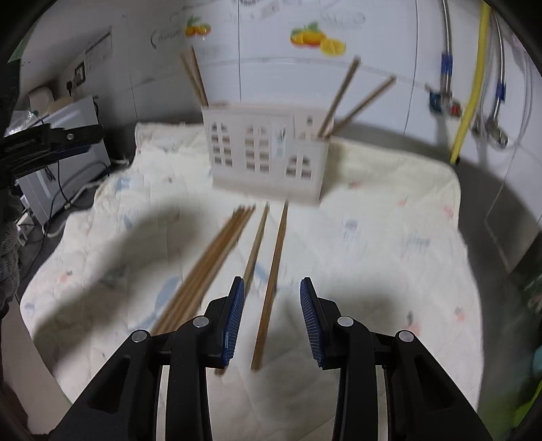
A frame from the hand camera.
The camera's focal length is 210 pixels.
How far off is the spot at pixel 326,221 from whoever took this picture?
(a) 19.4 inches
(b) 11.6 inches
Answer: b
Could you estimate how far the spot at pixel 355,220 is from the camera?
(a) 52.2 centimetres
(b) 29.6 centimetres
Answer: b
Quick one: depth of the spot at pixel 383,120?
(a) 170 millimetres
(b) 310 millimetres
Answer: b
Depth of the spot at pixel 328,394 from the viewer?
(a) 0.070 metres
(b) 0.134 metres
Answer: b
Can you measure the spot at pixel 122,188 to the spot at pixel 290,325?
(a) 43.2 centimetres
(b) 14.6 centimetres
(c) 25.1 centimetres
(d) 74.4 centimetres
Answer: a
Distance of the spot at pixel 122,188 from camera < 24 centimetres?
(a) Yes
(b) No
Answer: b
